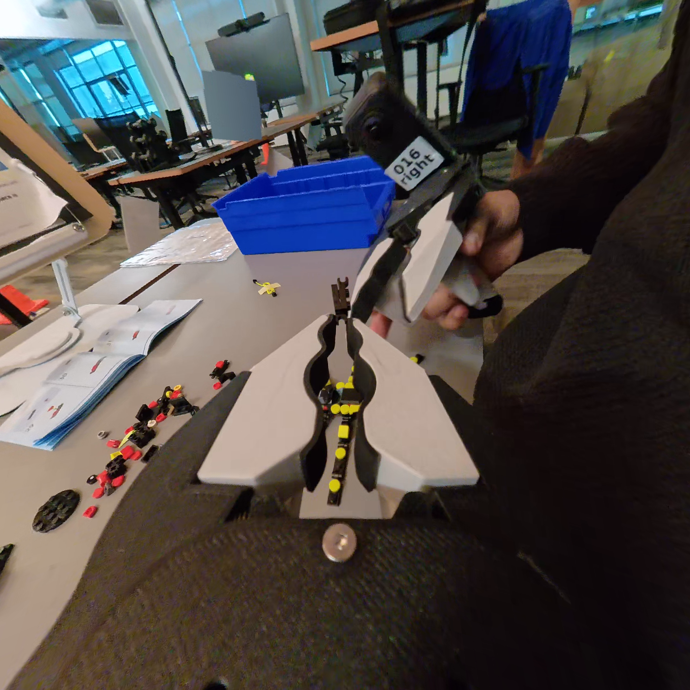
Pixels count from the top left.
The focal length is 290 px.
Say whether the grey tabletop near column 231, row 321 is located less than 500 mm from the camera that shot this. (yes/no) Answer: Yes.
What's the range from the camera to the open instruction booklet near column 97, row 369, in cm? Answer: About 35.4 cm.
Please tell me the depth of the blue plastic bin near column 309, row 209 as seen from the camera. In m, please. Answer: About 0.473 m.
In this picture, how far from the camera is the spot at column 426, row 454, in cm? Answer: About 6.9 cm.
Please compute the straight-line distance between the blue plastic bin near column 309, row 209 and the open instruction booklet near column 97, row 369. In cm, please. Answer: About 37.2 cm.
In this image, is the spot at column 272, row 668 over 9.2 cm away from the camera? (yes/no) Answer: No.
